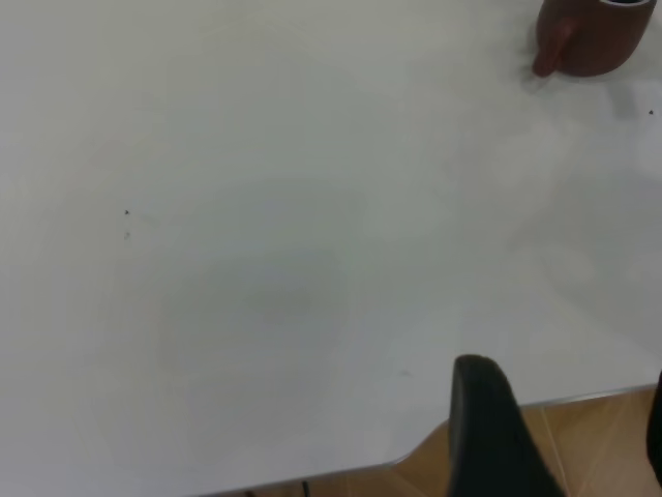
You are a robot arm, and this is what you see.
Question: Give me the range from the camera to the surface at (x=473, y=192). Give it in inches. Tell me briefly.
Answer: From where the picture was taken, the surface at (x=473, y=192) is about 22 inches away.

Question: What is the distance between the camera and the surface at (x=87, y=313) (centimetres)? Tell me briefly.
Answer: Looking through the camera, the surface at (x=87, y=313) is about 49 centimetres away.

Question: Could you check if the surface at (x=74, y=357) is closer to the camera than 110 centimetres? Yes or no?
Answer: Yes.

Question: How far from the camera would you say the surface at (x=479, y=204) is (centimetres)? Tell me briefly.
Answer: In this image, the depth of the surface at (x=479, y=204) is roughly 54 centimetres.

